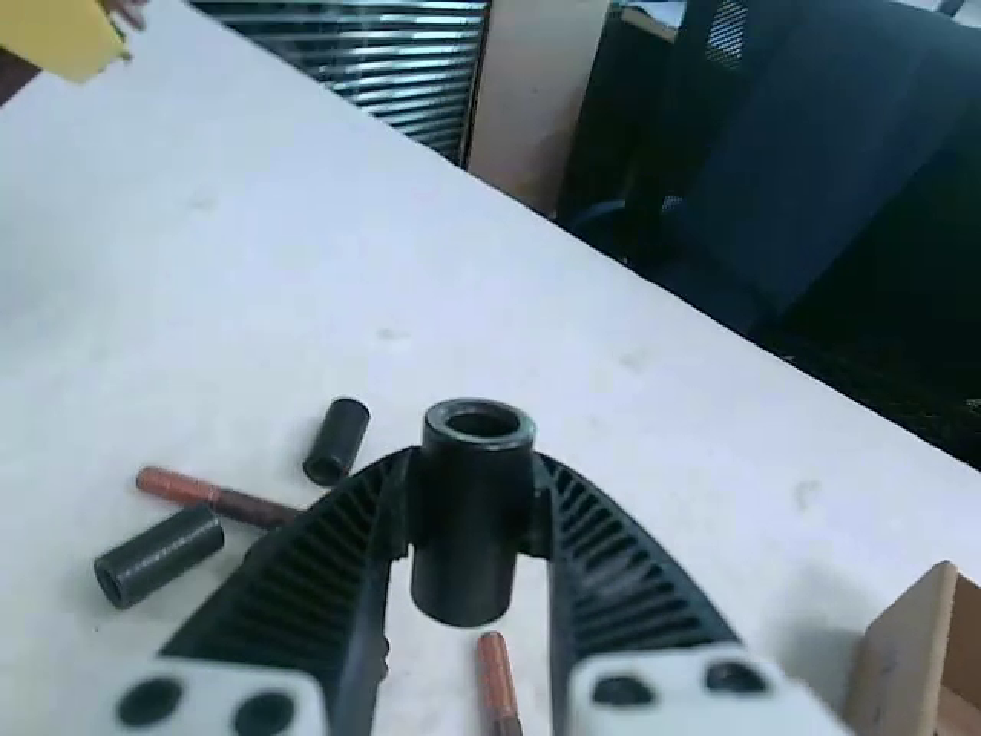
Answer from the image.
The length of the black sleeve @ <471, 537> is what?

That's around 0.042 meters.

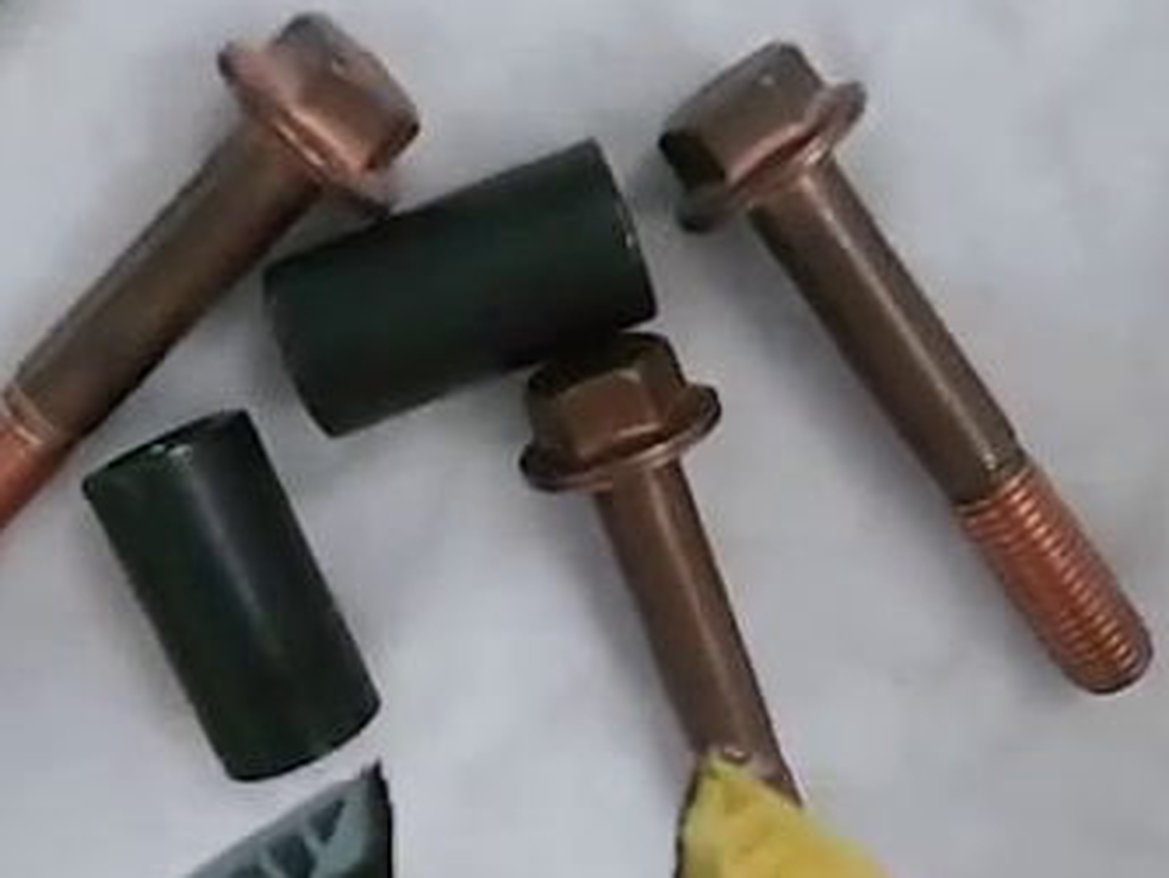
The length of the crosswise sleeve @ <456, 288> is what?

That's around 0.037 meters.

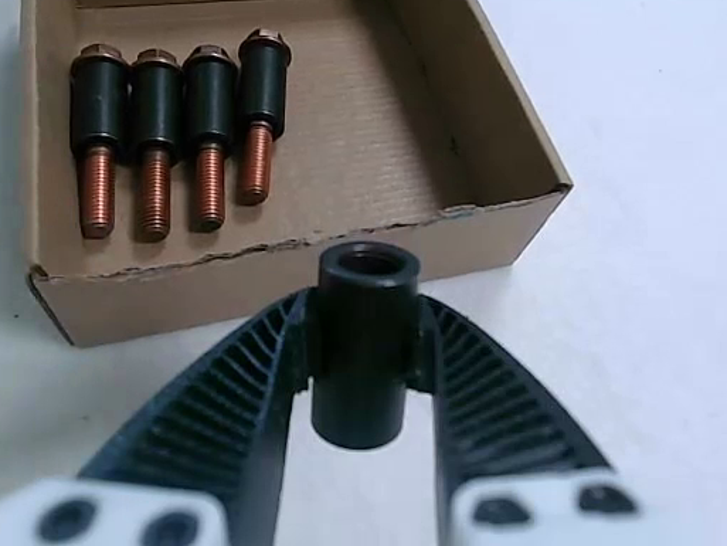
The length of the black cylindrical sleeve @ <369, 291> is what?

That's around 0.042 meters.

